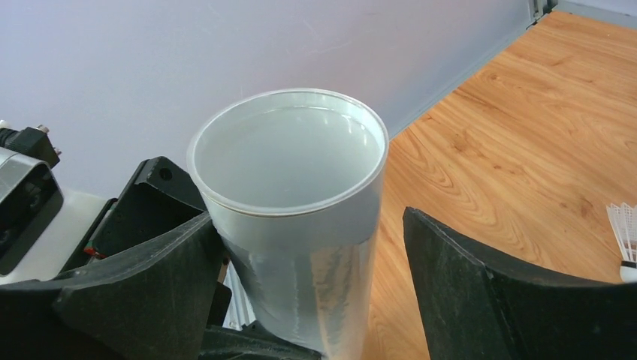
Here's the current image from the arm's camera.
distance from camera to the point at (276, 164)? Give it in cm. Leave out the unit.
13.4
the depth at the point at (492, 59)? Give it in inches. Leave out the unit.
22.5
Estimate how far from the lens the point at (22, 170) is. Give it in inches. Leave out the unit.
5.1
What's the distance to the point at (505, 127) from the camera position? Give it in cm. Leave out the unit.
48.8
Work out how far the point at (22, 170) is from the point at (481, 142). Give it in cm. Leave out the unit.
52.9
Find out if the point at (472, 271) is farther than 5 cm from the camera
Yes
